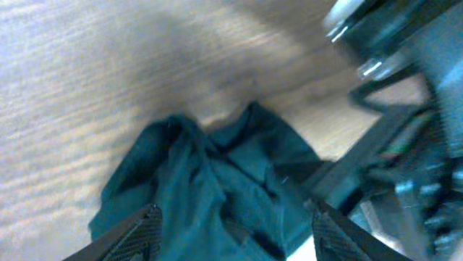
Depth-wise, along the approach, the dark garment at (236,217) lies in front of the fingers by 0.091m.
